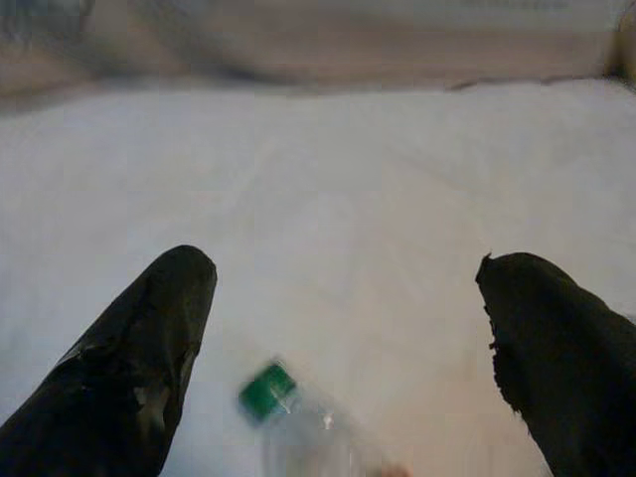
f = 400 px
Range to the green cap at (265, 390)? Use metres.
Answer: 0.236
So how far away from us is the surface at (148, 308) in this picture? Use metres.
Answer: 0.070
How far does the surface at (310, 266) sit from the green cap at (265, 390)? Use metres.
Answer: 0.110
Is the distance from the camera to the surface at (607, 340) smaller than the distance from the camera to the surface at (377, 245)?
Answer: yes
Along the viewing direction, how far away is the surface at (327, 85)? Use metres.
Answer: 0.473
how far apart the surface at (51, 105) and the surface at (327, 85)
Use metres.
Answer: 0.279
